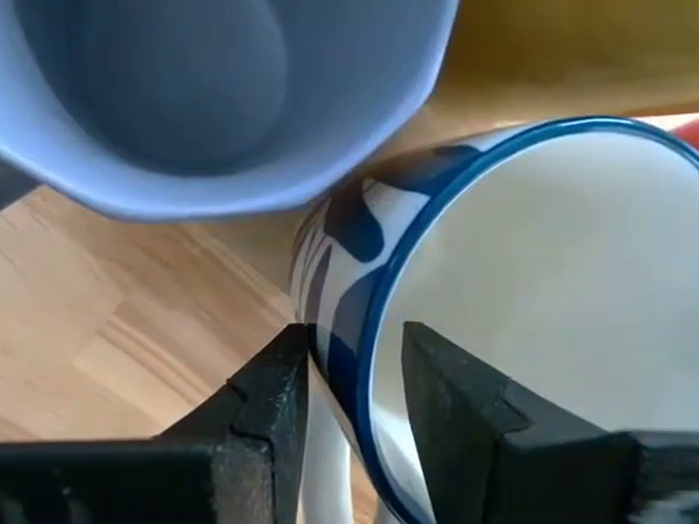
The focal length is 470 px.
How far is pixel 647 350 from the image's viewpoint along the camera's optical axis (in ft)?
0.408

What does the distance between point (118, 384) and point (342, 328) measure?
0.160 metres

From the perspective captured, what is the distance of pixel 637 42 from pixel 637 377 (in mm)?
81

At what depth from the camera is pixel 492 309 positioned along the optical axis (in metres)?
0.143

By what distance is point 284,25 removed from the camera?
0.157 m

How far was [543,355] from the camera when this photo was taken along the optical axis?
0.139 meters

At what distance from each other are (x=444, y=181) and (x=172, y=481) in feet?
0.223

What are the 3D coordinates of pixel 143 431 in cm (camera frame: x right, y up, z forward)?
(-9.7, -8.0, 21.3)

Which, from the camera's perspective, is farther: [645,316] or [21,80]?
[645,316]

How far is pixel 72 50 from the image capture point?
138 mm

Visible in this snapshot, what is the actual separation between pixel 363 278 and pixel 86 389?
173 millimetres

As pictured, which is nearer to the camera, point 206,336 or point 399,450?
point 399,450

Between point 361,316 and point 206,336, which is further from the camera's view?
point 206,336

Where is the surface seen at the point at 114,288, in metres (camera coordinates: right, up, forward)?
(-0.103, -0.012, 0.199)

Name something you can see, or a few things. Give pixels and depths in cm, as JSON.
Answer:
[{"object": "mug", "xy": [539, 307], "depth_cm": 14.0}]

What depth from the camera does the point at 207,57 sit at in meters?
0.156

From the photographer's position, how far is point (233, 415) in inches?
2.48

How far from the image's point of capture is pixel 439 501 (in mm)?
85
